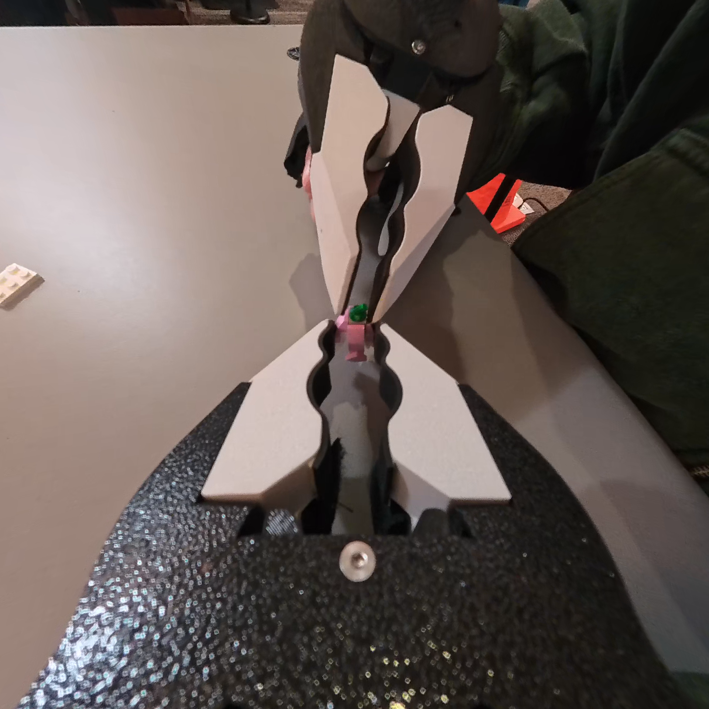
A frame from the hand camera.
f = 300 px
pixel x=229, y=345 depth value (inches): 6.6
measured depth of pixel x=359, y=104 (inches): 4.8
distance from pixel x=359, y=104 to pixel x=18, y=411 (inches): 8.1
distance from pixel x=630, y=216 to pixel x=71, y=605 (inches): 11.6
pixel x=630, y=216 depth from viewpoint (inches): 5.8
farther item, pixel x=18, y=411 vs pixel x=544, y=2: pixel x=544, y=2
camera-to-pixel x=638, y=182 distance (inches): 5.6
real distance pixel x=638, y=182 to pixel x=229, y=345 (inches): 8.7
